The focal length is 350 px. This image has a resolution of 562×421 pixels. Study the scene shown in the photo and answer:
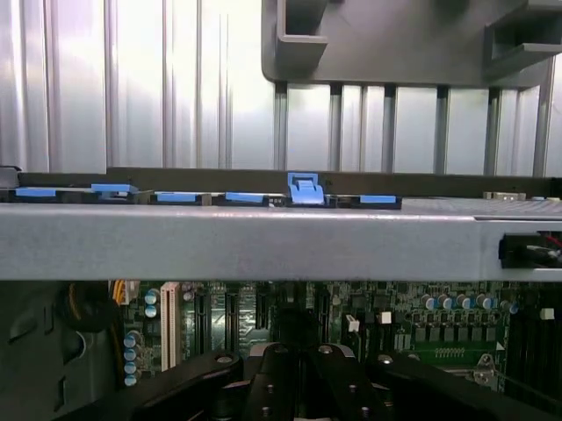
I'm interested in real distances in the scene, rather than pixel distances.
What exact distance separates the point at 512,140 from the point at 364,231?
24.3 centimetres

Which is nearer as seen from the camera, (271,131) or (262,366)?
(262,366)

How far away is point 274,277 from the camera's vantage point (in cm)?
8.4

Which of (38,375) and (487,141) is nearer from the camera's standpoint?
(38,375)

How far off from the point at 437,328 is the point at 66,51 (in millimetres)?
320

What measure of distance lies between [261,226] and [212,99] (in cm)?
18.6

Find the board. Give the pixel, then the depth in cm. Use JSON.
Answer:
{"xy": [394, 316], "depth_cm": 22.8}

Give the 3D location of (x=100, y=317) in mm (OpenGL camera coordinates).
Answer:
(-95, -54, -181)

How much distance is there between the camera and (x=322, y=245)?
0.084m

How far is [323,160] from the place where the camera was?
25.2 centimetres

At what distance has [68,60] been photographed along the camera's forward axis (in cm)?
23.3

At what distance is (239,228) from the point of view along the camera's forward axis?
0.271ft

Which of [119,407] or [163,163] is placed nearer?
[119,407]

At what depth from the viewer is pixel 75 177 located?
0.236 m

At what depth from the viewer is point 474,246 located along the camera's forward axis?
8.6 centimetres

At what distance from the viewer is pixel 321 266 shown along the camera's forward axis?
0.277 ft

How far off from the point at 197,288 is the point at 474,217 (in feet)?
0.614

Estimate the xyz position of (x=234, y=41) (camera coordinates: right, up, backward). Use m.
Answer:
(-0.032, 0.121, -0.241)
